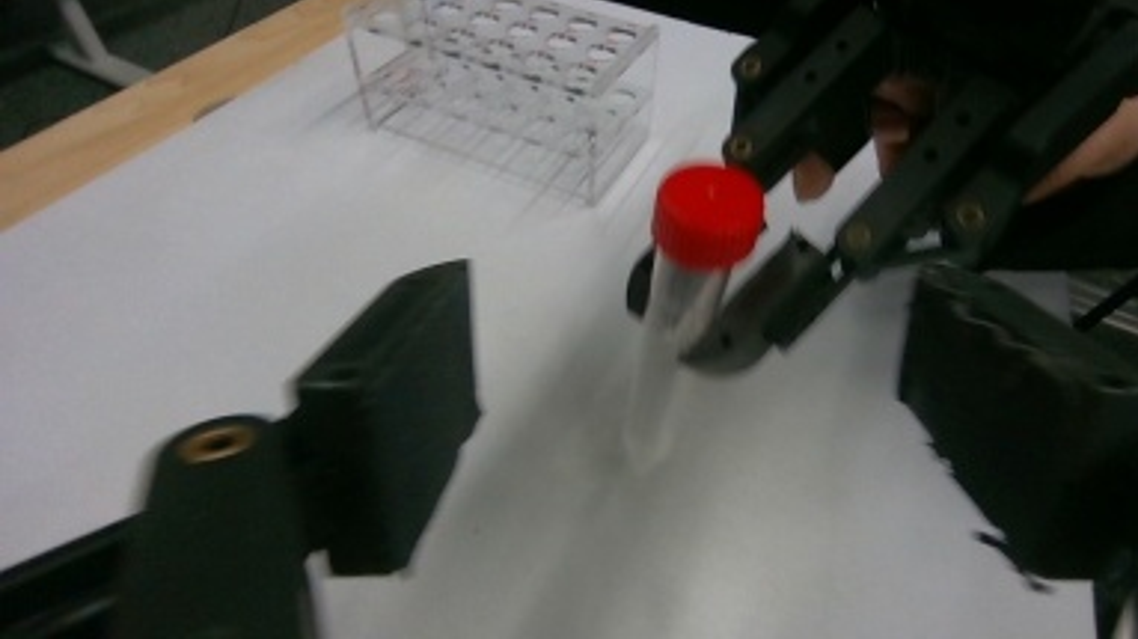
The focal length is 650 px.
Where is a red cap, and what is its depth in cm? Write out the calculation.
Location: (711, 200)
Edges: (655, 215), (762, 215)
Span in pixels = 762 - 655 = 107 px
Actual span ≈ 2.1 cm
Depth = focal length * actual span / span in pixels = 650 * 2.1 / 107 = 12.8 cm
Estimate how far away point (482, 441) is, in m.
0.26
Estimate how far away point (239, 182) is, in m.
0.35
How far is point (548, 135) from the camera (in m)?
0.39
